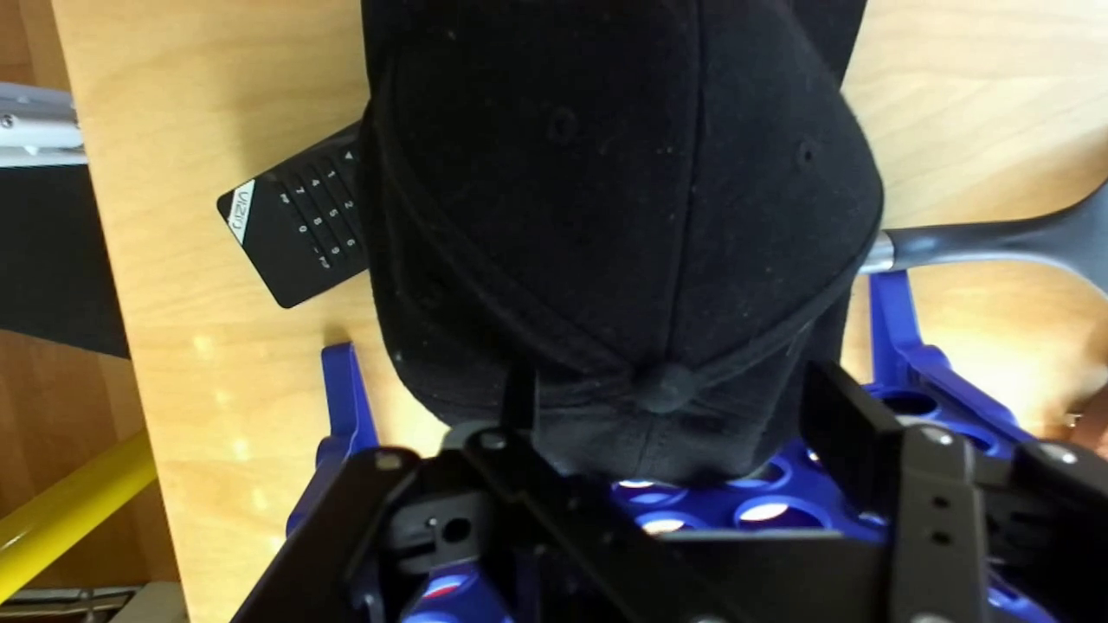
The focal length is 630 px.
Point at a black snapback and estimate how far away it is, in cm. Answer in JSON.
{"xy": [621, 183], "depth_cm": 15.6}
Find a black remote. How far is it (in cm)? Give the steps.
Location: (290, 210)
Edge pixels: (284, 161), (348, 278)
Size in the image = √((348 - 284)² + (278 - 161)²) = 133 px
Physical size ≈ 5.4 cm
Distance = focal length · physical size / size in the image = 630 · 5.4 / 133 = 25.6 cm
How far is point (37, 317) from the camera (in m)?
1.09
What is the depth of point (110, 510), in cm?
74.1
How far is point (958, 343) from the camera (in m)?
0.31
